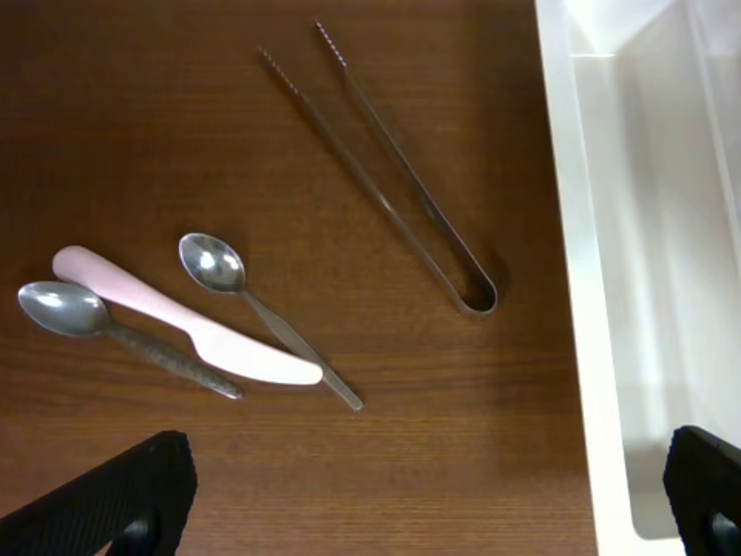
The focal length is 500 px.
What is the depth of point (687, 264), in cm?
29.4
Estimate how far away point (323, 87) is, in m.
0.330
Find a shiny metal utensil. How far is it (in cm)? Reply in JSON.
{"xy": [479, 306], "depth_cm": 29.9}
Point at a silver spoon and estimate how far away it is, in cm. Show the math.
Location: (210, 260)
Edge pixels: (185, 236), (359, 410)
Size in the image = √((359 − 185)² + (410 − 236)²) = 246 px
True size ≈ 13.9 cm
Depth = focal length × true size / size in the image = 500 × 13.9 / 246 = 28.3 cm
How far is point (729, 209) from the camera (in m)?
0.267
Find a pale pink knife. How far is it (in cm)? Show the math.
Location: (227, 349)
Edge pixels: (55, 259), (303, 384)
Size in the image = √((303 − 55)² + (384 − 259)²) = 278 px
True size ≈ 16.7 cm
Depth = focal length × true size / size in the image = 500 × 16.7 / 278 = 30.0 cm
